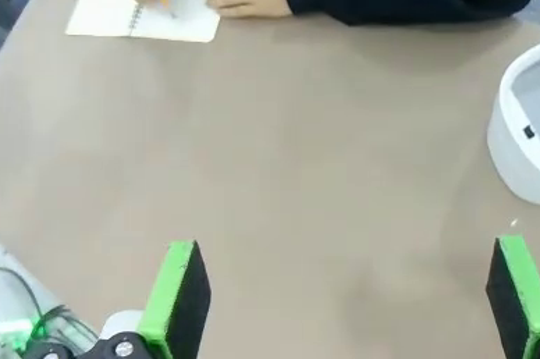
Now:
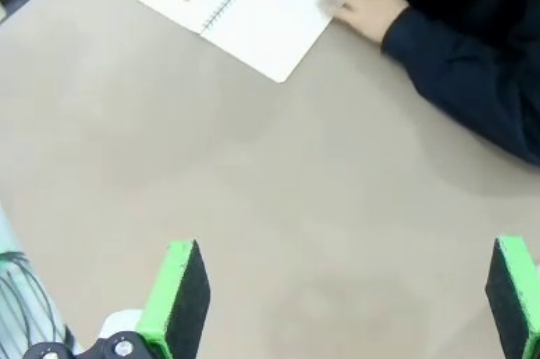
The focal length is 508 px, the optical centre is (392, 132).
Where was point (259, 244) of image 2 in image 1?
[243, 187]
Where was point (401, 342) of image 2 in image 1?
[406, 224]
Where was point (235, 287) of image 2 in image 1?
[236, 235]
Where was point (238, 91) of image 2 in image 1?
[178, 65]
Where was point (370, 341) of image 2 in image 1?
[376, 234]
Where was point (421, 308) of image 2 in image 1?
[411, 183]
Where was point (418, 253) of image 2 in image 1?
[389, 134]
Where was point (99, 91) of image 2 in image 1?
[65, 124]
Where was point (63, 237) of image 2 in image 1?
[79, 263]
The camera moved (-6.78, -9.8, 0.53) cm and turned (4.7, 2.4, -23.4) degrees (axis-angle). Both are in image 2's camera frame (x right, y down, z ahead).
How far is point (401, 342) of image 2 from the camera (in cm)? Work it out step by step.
Same point in image 1: (406, 224)
Lens distortion: too large to triangulate
Estimated depth: about 53.8 cm
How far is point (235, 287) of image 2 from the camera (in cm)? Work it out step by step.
Same point in image 1: (236, 235)
Lens distortion: too large to triangulate
Estimated depth: about 54.4 cm
